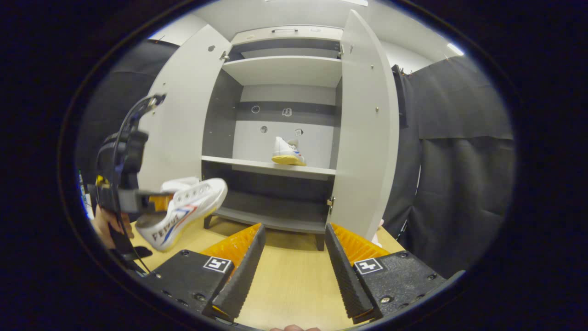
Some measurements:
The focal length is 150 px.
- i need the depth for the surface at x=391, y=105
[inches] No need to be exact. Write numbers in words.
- Six inches
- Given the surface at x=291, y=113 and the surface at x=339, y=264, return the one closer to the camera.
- The surface at x=339, y=264
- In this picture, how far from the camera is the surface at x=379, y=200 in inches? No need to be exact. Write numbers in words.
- Six inches
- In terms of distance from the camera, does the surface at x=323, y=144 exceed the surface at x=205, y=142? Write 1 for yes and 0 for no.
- 1
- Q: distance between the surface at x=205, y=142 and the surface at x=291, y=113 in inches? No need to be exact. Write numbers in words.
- Seventeen inches
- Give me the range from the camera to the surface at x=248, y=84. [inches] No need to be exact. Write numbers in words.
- Twenty-five inches
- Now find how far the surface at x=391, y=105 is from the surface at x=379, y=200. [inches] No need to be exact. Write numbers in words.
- Five inches
